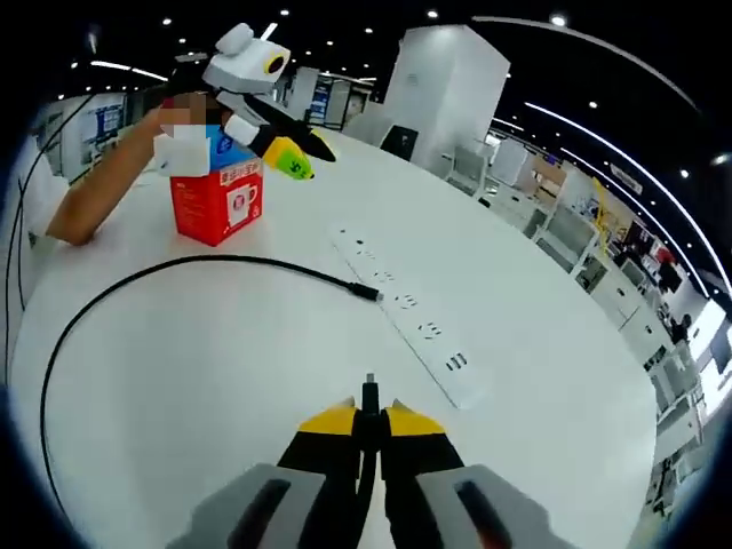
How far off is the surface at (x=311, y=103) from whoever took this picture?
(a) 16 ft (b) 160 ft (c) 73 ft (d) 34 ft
a
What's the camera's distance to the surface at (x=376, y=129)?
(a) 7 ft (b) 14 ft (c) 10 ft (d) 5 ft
d
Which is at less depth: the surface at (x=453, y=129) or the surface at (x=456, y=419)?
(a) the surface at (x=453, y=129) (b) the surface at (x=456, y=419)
b
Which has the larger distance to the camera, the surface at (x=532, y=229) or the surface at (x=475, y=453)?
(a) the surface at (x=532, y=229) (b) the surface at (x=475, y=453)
a
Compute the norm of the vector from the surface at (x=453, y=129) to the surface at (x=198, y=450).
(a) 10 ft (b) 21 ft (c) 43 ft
a
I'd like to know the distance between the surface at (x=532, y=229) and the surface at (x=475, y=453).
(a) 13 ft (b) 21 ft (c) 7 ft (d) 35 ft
c
